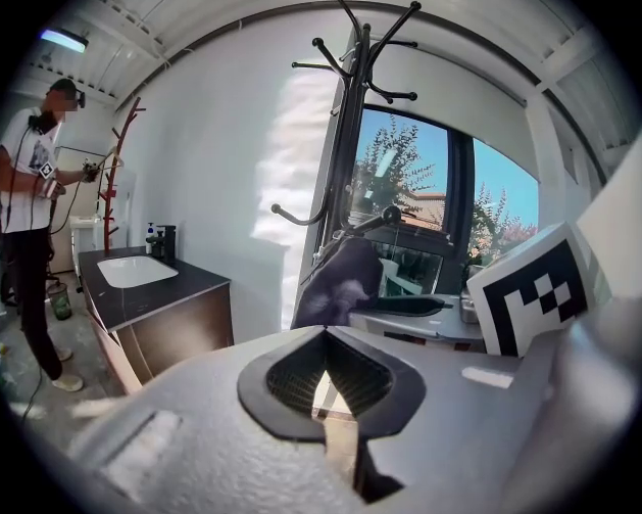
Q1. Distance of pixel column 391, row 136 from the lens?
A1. Along the camera's viewing axis, pixel column 391, row 136 is 68.8 centimeters out.

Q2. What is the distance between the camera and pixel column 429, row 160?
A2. In this image, the depth of pixel column 429, row 160 is roughly 67.7 centimeters.

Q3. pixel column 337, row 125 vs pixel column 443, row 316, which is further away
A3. Comparing how far pixel column 337, row 125 and pixel column 443, row 316 are from the camera, the farther is pixel column 337, row 125.

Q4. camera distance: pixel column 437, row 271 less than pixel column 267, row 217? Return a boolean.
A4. false

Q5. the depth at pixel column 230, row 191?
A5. Looking through the camera, pixel column 230, row 191 is about 55.0 centimeters away.

